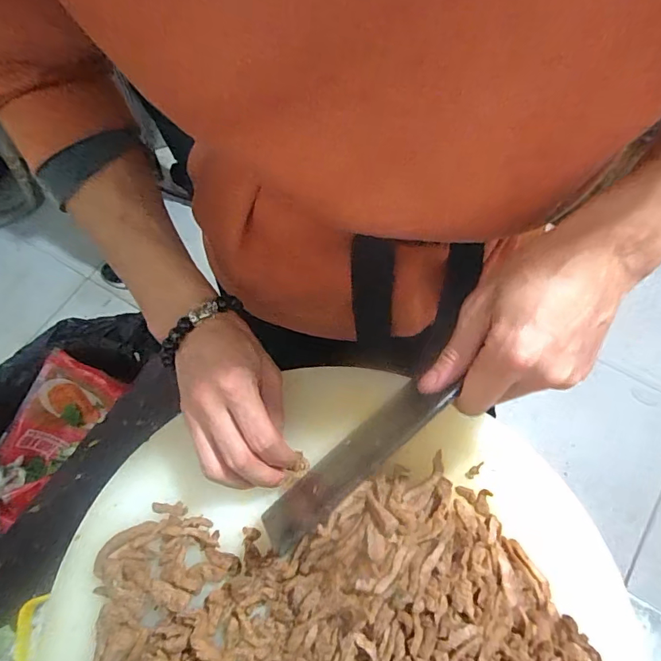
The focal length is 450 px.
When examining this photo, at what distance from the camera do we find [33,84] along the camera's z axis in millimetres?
300

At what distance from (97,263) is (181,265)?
1.37 meters

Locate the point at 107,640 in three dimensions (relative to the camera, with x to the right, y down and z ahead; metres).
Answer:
(-0.155, 0.216, 0.284)

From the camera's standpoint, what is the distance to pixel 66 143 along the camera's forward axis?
32.6cm

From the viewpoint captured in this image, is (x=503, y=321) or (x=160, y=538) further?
(x=160, y=538)

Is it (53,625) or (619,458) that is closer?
(53,625)

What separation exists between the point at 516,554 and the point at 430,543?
0.07m

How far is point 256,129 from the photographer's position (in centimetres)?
24.4

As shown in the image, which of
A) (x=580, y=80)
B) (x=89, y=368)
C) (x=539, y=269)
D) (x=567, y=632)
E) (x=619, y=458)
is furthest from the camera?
(x=619, y=458)

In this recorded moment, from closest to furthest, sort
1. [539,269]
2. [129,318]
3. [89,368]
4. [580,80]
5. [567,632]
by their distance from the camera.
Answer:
[580,80] → [539,269] → [567,632] → [89,368] → [129,318]

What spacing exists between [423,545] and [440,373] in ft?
0.41

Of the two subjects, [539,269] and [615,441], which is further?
[615,441]

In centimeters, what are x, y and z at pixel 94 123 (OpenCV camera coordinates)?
(-16.5, -14.1, 32.9)

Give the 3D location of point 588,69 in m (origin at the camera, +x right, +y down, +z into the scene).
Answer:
(0.115, -0.114, 0.226)

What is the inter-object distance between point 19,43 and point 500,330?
32.7 cm

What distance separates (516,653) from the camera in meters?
0.27

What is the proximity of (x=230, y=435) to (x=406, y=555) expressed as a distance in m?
0.15

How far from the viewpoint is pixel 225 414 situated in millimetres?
303

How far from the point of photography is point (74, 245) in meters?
1.57

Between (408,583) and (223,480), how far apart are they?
146 millimetres

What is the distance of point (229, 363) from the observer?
308 mm

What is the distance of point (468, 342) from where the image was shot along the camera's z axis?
282 millimetres

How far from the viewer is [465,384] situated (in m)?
0.27
